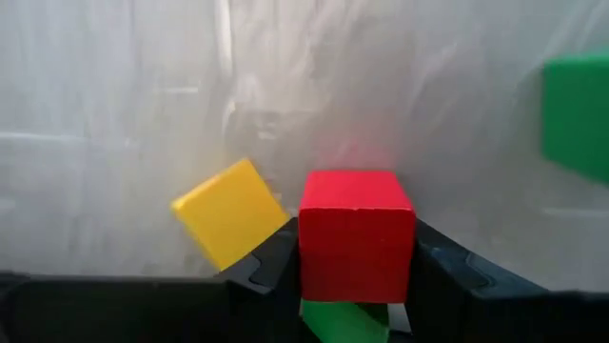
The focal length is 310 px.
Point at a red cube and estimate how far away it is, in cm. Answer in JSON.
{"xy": [356, 233], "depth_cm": 7.8}
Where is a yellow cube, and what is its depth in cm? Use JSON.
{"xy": [230, 211], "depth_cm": 10.2}
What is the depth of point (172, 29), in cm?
9.9
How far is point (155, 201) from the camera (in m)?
0.122
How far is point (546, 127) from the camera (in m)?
0.090
